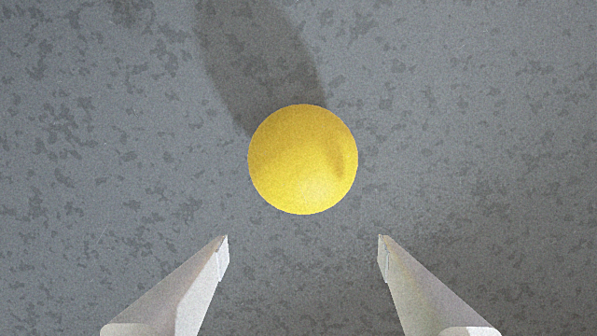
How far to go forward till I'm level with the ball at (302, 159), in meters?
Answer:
Approximately 0.015 meters
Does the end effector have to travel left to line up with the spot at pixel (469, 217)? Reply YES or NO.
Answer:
NO
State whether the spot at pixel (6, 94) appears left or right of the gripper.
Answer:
Left
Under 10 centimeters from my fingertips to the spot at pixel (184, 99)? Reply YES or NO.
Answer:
NO
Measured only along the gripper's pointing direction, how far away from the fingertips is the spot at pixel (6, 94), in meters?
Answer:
Approximately 0.078 meters
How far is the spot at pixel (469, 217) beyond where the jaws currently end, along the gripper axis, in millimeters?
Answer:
Approximately 83 millimeters
